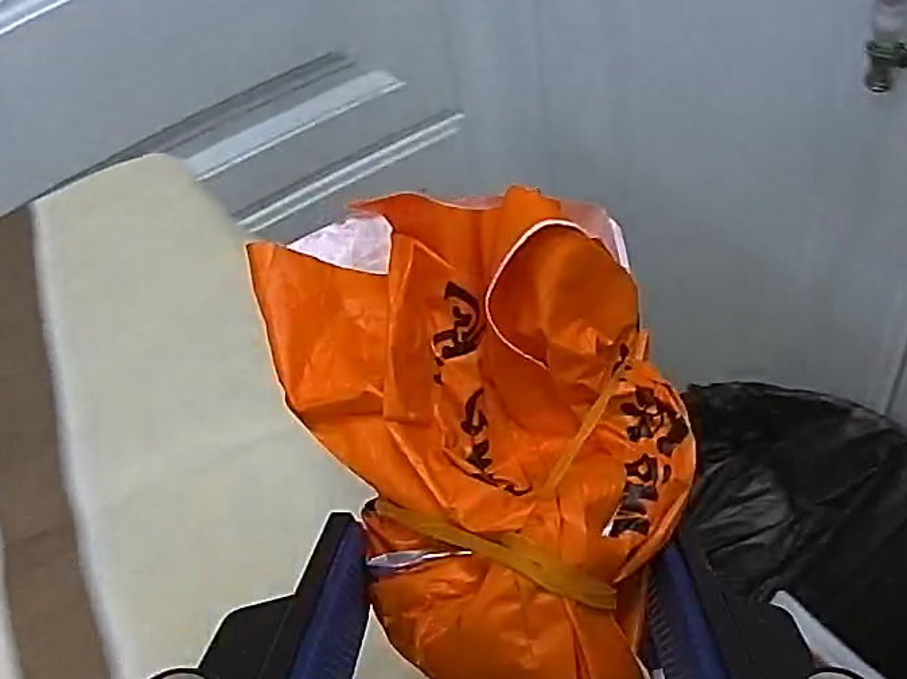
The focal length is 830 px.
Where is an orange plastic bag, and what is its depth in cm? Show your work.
Pixel: (482, 377)
Edge pixels: (364, 523), (679, 399)
Apparent span = √((679 − 364)² + (523 − 399)²) = 339 px
Actual span ≈ 4.7 cm
Depth = focal length × actual span ÷ apparent span = 830 × 4.7 ÷ 339 = 11.5 cm
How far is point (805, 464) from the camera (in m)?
0.50
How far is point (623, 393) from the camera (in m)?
0.11
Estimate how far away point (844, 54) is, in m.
0.39
